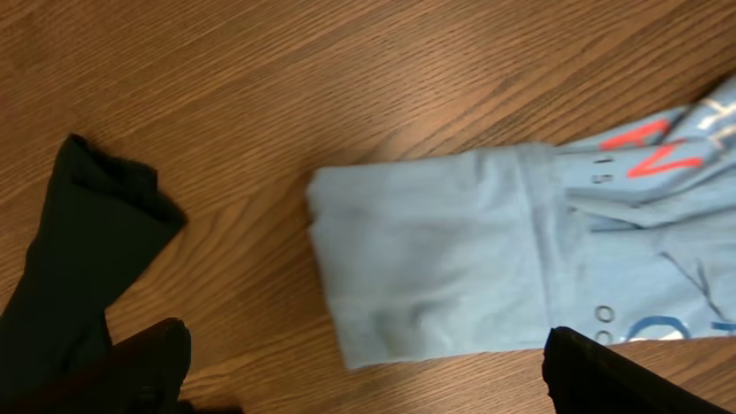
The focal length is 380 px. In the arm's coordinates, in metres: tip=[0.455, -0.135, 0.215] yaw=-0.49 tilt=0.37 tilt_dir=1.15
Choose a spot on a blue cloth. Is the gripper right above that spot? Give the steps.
Blue cloth: pixel (487, 245)
Where the gripper would land: (374, 226)
Error right in the picture ≈ 0.089 m
Error up in the picture ≈ -0.014 m
Picture right, in the arm's axes = (cos(yaw), sin(yaw)) = (cos(-0.49), sin(-0.49)) = (0.882, -0.471)
Picture up, in the arm's axes = (-sin(yaw), cos(yaw)) = (0.471, 0.882)
Move = error right · picture right + error up · picture up = 0.089 · (0.882, -0.471) + (-0.014) · (0.471, 0.882) = (0.072, -0.054) m
Goal = tip + move = (0.455, -0.135) + (0.072, -0.054) = (0.527, -0.189) m
Length of the move = √(0.072² + (-0.054)²) = 0.090 m
Lined up (within 0.02 m)? 0.090 ≥ 0.02, so no
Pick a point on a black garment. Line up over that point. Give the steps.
Black garment: pixel (110, 220)
Where the gripper would land: (374, 226)
Error right in the picture ≈ -0.197 m
Error up in the picture ≈ 0.007 m
Picture right, in the arm's axes = (cos(yaw), sin(yaw)) = (cos(-0.49), sin(-0.49)) = (0.882, -0.471)
Picture up, in the arm's axes = (-sin(yaw), cos(yaw)) = (0.471, 0.882)
Move = error right · picture right + error up · picture up = -0.197 · (0.882, -0.471) + 0.007 · (0.471, 0.882) = (-0.170, 0.099) m
Goal = tip + move = (0.455, -0.135) + (-0.170, 0.099) = (0.285, -0.036) m
Length of the move = √((-0.170)² + 0.099²) = 0.197 m
Already lined up (within 0.02 m)? 0.197 ≥ 0.02, so no
